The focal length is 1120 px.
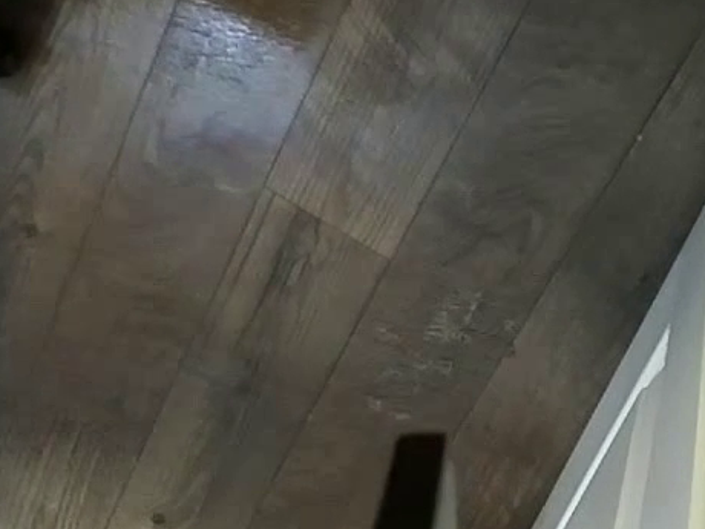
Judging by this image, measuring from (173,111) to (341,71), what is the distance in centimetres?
18.8

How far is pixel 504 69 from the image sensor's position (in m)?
1.108

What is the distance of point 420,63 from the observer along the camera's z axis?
1133 millimetres

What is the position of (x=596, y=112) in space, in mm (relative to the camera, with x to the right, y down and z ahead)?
(238, -149, 1090)

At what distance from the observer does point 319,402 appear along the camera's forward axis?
1285mm

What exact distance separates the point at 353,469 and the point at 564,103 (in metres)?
0.487

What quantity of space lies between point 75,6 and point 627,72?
0.562 meters

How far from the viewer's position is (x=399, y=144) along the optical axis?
1165 millimetres

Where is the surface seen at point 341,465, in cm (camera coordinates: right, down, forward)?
(-1.2, 23.1, 130.1)

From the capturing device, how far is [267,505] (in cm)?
134.7

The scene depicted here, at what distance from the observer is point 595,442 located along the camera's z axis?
1.000 m

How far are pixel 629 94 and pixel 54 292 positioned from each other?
683mm

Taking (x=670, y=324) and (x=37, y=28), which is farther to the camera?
(x=37, y=28)

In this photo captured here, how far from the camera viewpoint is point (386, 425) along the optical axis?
49.85 inches

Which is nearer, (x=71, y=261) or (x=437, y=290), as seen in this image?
(x=437, y=290)

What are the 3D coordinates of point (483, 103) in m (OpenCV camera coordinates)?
(0.131, -0.159, 1.125)

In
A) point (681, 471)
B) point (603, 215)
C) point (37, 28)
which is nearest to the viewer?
point (681, 471)

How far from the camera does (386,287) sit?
3.992 ft

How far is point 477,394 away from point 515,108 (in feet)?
1.035

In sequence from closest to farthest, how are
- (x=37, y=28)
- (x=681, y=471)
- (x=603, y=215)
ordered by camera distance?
(x=681, y=471), (x=603, y=215), (x=37, y=28)

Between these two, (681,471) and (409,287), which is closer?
(681,471)

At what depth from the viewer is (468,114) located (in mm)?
1133

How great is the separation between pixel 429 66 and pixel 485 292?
23.6cm
